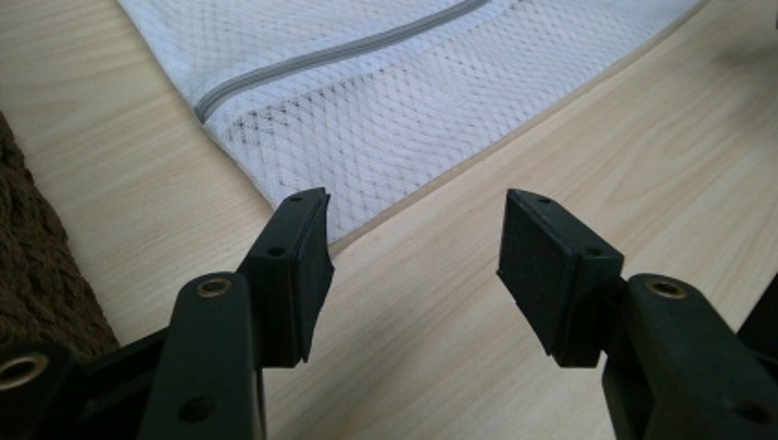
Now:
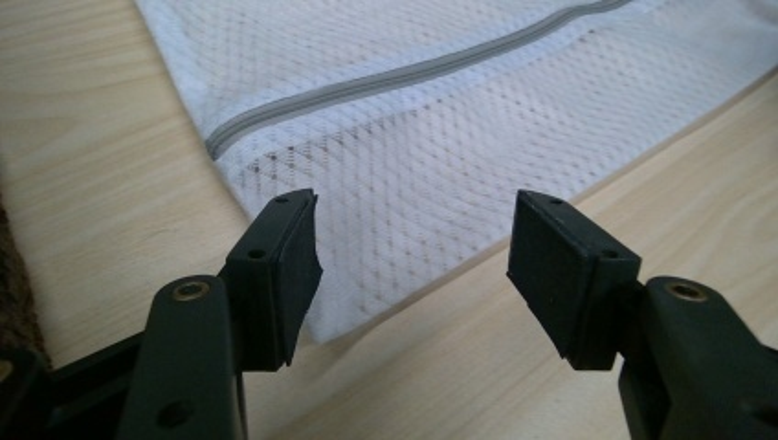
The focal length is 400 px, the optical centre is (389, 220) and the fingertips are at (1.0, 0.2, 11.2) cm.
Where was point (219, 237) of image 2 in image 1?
[214, 185]
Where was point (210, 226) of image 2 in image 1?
[206, 177]
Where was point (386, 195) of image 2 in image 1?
[352, 140]
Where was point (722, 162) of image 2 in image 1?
[636, 98]
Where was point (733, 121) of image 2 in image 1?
[646, 65]
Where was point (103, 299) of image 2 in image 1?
[120, 240]
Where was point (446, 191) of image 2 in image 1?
[403, 135]
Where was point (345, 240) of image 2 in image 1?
[319, 174]
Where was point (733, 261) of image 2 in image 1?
[647, 172]
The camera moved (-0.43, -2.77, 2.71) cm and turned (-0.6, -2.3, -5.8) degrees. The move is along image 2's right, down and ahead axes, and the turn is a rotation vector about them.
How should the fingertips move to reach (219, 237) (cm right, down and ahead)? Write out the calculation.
Match in image 1: (214, 185)
Lens distortion: small
Without the rotation = (214, 185) rotated by (0.6, 2.3, 5.8) degrees = (237, 165)
Parallax in y = 165 - 237 = -72 px
Pixels from centre = 165 - 220 = -55 px
Depth = (focal length × move down - pixels from centre × move ahead) / parallax = (400 × (-2.77) - (-55) × 2.71) / (-72) = (-1108 - (-149.05)) / (-72) = -958.95 / (-72) = 13.3 cm
Right of the camera = (x - centre x) × depth / focal length = (219 - 389) × 13.3 / 400 = -5.7 cm
Down from the camera = (y - centre y) × depth / focal length = (237 - 220) × 13.3 / 400 = 0.6 cm
From the fingertips = (right, down, depth) - fingertips = (-5.7, 0.6, 13.3) - (1.0, 0.2, 11.2) = (-6.7, 0.4, 2.1) cm
Between the fingers? no
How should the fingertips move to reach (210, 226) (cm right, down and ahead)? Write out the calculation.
Match in image 1: (206, 177)
Lens distortion: small
Without the rotation = (206, 177) rotated by (0.6, 2.3, 5.8) degrees = (230, 156)
Parallax in y = 156 - 226 = -70 px
Pixels from centre = 156 - 220 = -64 px
Depth = (focal length × move down - pixels from centre × move ahead) / parallax = (400 × (-2.77) - (-64) × 2.71) / (-70) = (-1108 - (-173.44)) / (-70) = -934.56 / (-70) = 13.4 cm
Right of the camera = (x - centre x) × depth / focal length = (210 - 389) × 13.4 / 400 = -6.0 cm
Down from the camera = (y - centre y) × depth / focal length = (226 - 220) × 13.4 / 400 = 0.2 cm
From the fingertips = (right, down, depth) - fingertips = (-6.0, 0.2, 13.4) - (1.0, 0.2, 11.2) = (-7.0, 0.0, 2.2) cm
Between the fingers? no
